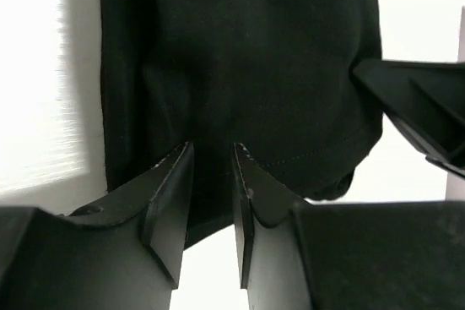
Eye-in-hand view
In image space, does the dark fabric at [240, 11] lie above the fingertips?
yes
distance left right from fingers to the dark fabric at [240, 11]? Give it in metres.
0.015 meters to the right
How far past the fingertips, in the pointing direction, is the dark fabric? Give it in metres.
0.054 meters
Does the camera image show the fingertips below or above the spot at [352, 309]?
above
